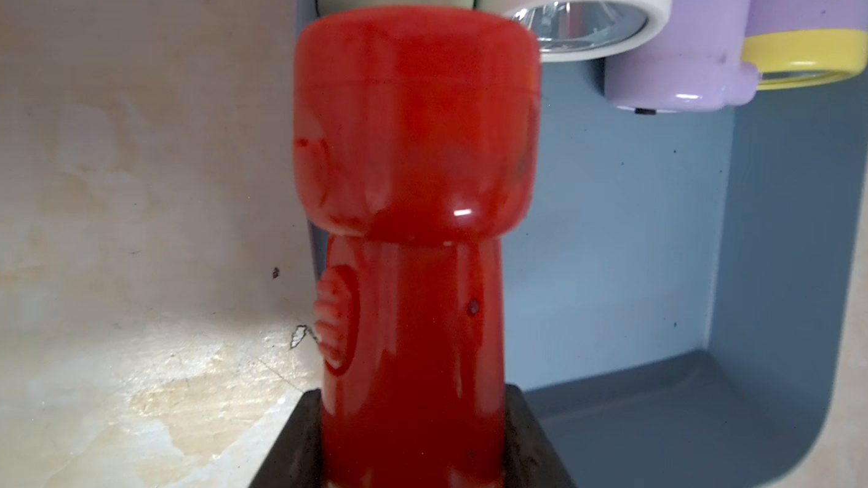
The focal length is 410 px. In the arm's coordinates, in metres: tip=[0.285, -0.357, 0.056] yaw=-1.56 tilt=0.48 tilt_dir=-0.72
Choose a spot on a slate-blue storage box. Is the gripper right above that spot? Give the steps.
Slate-blue storage box: pixel (625, 224)
Spot straight below the gripper: (359, 333)
Offset right in the picture: about 0.104 m
Offset up in the picture: about 0.028 m
Picture right, in the arm's axes = (cos(yaw), sin(yaw)) = (cos(-1.56), sin(-1.56)) = (0.011, -1.000)
Picture up, in the arm's axes = (-sin(yaw), cos(yaw)) = (1.000, 0.011)
Move = offset right * picture right + offset up * picture up = 0.104 * (0.011, -1.000) + 0.028 * (1.000, 0.011) = (0.029, -0.104) m
New position = tip + move = (0.285, -0.357) + (0.029, -0.104) = (0.314, -0.461) m
Distance to move = sqrt(0.029^2 + (-0.104)^2) = 0.108 m
Lined up (within 0.02 m)? 0.108 >= 0.02, so no
